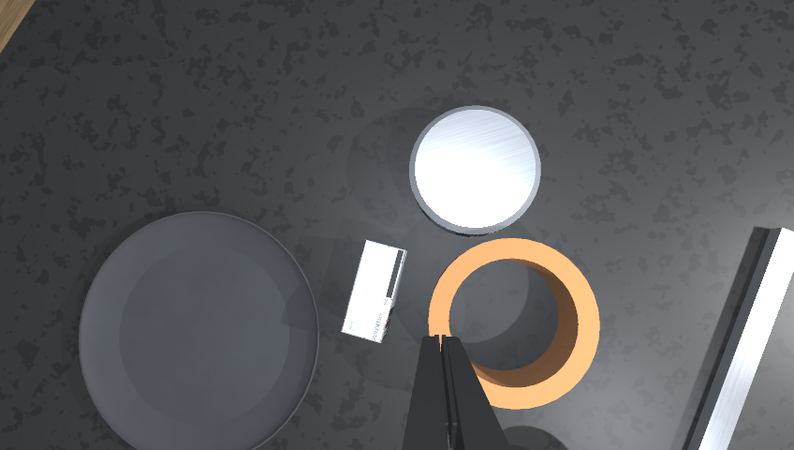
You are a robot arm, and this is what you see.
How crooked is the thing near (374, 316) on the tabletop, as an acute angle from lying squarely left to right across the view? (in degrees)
75

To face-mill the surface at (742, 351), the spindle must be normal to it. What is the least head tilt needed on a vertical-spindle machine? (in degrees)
0

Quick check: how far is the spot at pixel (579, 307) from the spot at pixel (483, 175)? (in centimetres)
10

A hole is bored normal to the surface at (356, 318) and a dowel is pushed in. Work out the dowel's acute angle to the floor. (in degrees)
90

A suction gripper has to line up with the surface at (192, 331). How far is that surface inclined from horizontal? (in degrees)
0

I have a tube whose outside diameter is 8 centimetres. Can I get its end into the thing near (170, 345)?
Yes.

